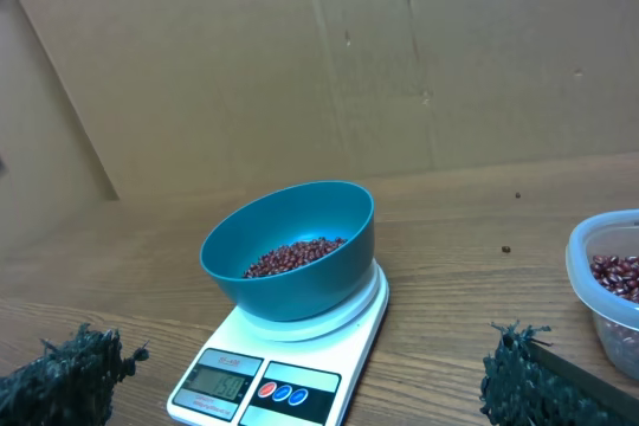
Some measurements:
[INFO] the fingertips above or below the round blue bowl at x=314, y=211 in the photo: below
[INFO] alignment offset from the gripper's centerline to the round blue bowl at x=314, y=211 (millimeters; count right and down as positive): 3, 107
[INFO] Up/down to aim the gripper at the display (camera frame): down
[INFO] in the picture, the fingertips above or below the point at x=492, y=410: above
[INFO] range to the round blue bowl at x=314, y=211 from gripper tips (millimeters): 338
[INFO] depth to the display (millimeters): 327
